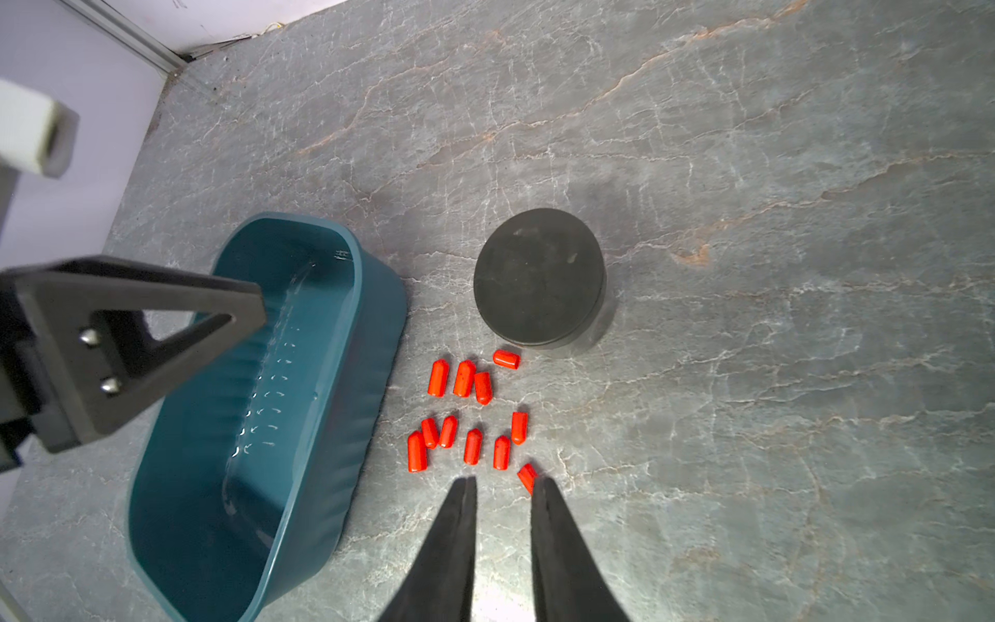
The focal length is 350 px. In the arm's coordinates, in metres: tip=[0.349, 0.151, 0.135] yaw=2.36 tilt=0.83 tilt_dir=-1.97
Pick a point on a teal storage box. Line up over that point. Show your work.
Teal storage box: pixel (246, 474)
Spot straight below the gripper: (581, 455)
Error right in the picture ≈ -0.286 m
Error up in the picture ≈ -0.027 m
Picture right, in the arm's axes = (cos(yaw), sin(yaw)) = (cos(2.36), sin(2.36)) = (-0.710, 0.704)
Picture up, in the arm's axes = (-sin(yaw), cos(yaw)) = (-0.704, -0.710)
Move = error right × picture right + error up × picture up = -0.286 × (-0.710, 0.704) + (-0.027) × (-0.704, -0.710) = (0.222, -0.182) m
Target = tip + move = (0.349, 0.151) + (0.222, -0.182) = (0.571, -0.031) m
Distance to move = √(0.222² + (-0.182)²) = 0.287 m
Already lined up (within 0.02 m)? 0.287 ≥ 0.02, so no
